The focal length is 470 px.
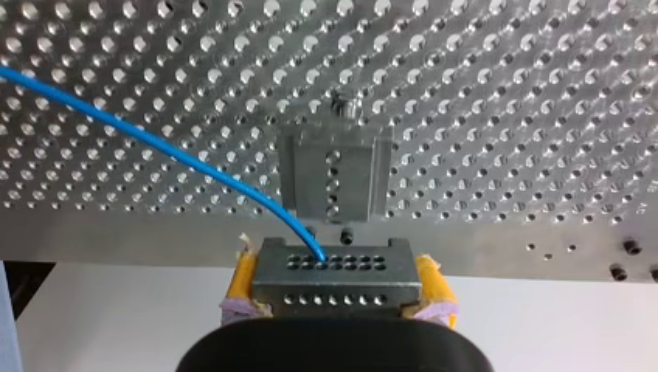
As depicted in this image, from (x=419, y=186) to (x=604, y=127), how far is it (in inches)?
4.62

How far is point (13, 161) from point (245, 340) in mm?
340

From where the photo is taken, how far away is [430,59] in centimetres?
26.8

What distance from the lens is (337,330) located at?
0.284 ft

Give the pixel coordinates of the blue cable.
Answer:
(155,143)

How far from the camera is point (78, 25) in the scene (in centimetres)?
27.1

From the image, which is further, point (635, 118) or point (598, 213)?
point (598, 213)

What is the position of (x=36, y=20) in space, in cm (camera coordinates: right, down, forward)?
(-17.1, -10.4, 27.1)

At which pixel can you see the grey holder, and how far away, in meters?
(334,182), 0.186 meters

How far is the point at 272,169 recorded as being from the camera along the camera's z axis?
32.8 cm

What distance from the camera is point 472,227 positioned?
34.7cm

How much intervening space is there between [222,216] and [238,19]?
0.154 m

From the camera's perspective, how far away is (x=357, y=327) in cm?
8.7

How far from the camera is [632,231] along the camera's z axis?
1.108 feet

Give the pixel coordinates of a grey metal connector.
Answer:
[334,272]

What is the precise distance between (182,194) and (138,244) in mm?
75

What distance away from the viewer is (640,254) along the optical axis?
1.154ft

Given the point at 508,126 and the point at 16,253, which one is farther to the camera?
the point at 16,253

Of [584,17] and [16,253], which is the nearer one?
[584,17]

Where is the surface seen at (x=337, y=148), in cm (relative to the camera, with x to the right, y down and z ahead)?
(0.3, -1.9, 17.6)
